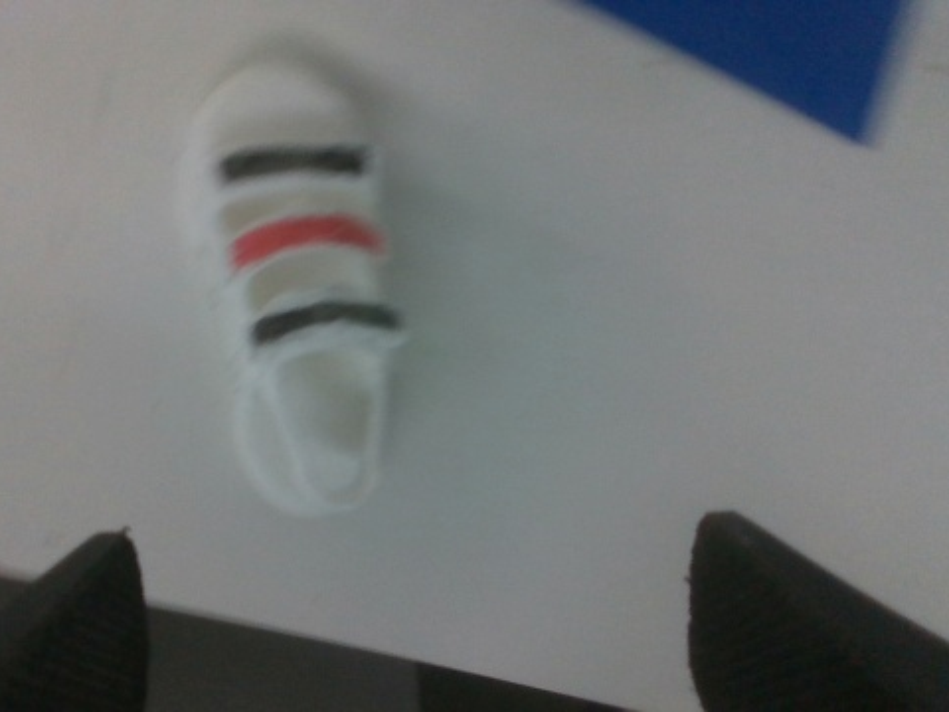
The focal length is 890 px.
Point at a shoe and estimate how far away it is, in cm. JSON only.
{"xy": [299, 287], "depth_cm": 22.8}
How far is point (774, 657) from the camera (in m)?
0.096
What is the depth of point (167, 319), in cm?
26.2
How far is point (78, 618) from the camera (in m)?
0.094
